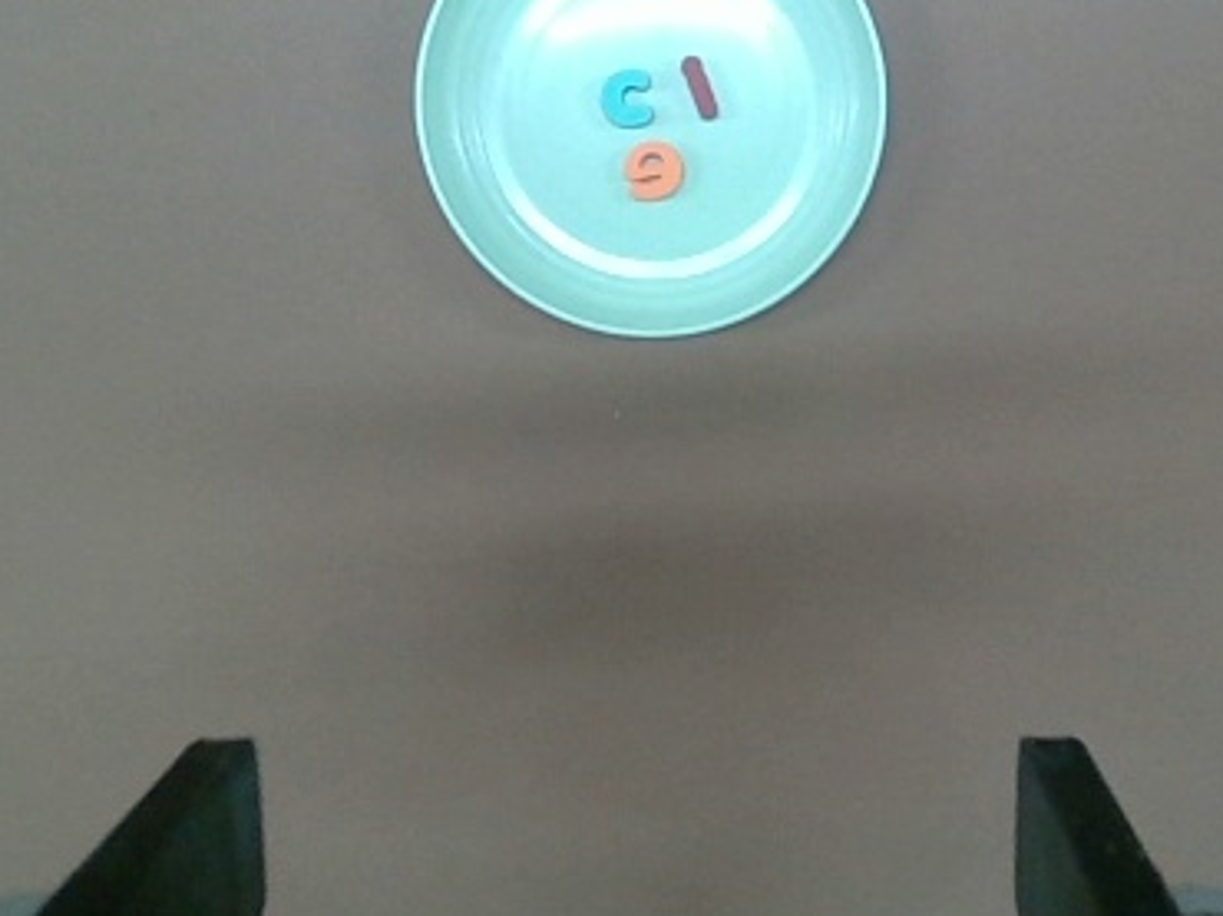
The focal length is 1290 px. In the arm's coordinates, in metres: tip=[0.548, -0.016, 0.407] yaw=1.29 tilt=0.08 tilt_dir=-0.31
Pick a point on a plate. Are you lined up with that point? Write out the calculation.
Plate: at (652, 104)
Spot straight below the gripper: (703, 272)
Offset right in the picture ≈ -0.020 m
Offset up in the picture ≈ 0.073 m
Picture right, in the arm's axes = (cos(yaw), sin(yaw)) = (cos(1.29), sin(1.29)) = (0.277, 0.961)
Picture up, in the arm's axes = (-sin(yaw), cos(yaw)) = (-0.961, 0.277)
Move = offset right · picture right + offset up · picture up = -0.020 · (0.277, 0.961) + 0.073 · (-0.961, 0.277) = (-0.076, 0.001) m
Target = tip + move = (0.548, -0.016) + (-0.076, 0.001) = (0.472, -0.015) m
Length of the move = √((-0.076)² + 0.001²) = 0.076 m
Lined up (within 0.02 m)? 0.076 ≥ 0.02, so no
